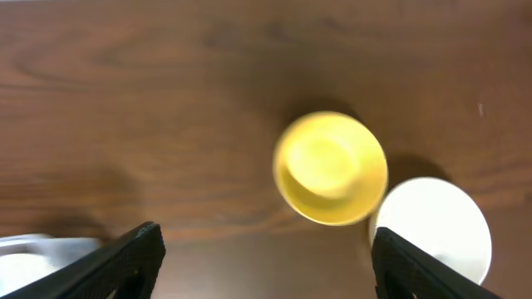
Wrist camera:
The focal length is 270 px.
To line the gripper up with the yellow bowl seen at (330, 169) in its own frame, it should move 8 cm to the right and 9 cm down.
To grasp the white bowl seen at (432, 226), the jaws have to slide right.
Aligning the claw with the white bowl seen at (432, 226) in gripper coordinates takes 20 cm to the right and 14 cm down.
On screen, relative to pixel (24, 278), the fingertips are higher.
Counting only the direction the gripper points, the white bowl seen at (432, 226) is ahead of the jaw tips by 18 cm.
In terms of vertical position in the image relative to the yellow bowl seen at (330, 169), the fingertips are further down.
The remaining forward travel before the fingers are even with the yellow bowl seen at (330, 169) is 22 cm.
